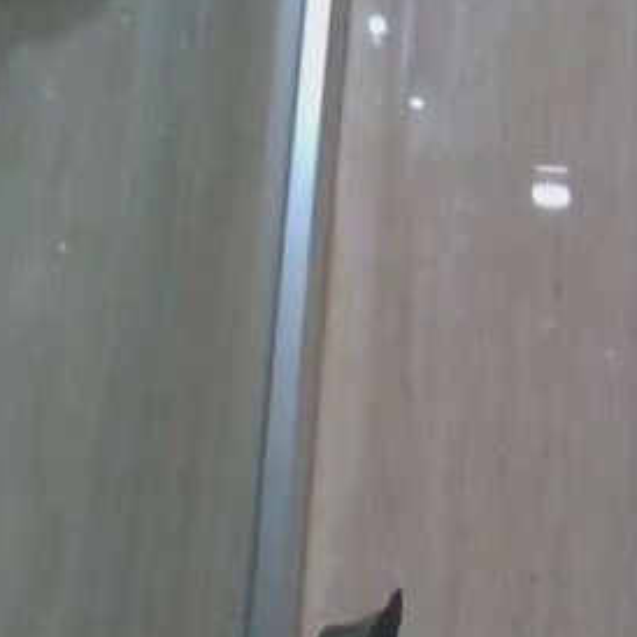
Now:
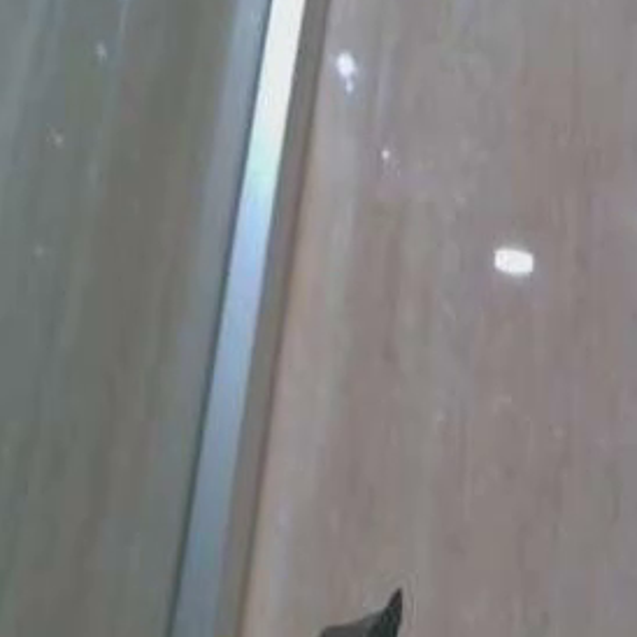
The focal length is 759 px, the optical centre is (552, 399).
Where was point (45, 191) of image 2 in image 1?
[134, 277]
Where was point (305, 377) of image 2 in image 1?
[339, 403]
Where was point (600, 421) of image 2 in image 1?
[573, 423]
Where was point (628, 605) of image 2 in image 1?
[597, 569]
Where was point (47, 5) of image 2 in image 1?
[123, 124]
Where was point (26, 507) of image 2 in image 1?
[140, 523]
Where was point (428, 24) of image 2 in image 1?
[424, 99]
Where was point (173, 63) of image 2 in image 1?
[222, 163]
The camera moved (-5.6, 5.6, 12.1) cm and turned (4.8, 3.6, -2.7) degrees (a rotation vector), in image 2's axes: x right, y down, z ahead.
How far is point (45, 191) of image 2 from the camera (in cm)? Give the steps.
In image 1: (134, 277)
Lens distortion: small, but non-square pixels can throw off triangulation
Estimated depth ≈ 46.5 cm
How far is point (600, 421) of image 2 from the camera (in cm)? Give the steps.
In image 1: (573, 423)
Lens distortion: small
With the camera's turn undone = (573, 423) rotated by (-4.8, -3.6, 2.7) degrees = (523, 487)
Disparity in x = 523 - 600 = -77 px
Pixels from centre = 523 - 552 = -29 px
Depth = (focal length · move right - pixels from centre · move ahead) / disparity = (759 · (-5.6) - (-29) · 12.1) / (-77) = (-4250.4 - (-350.9)) / (-77) = -3899.5 / (-77) = 50.6 cm
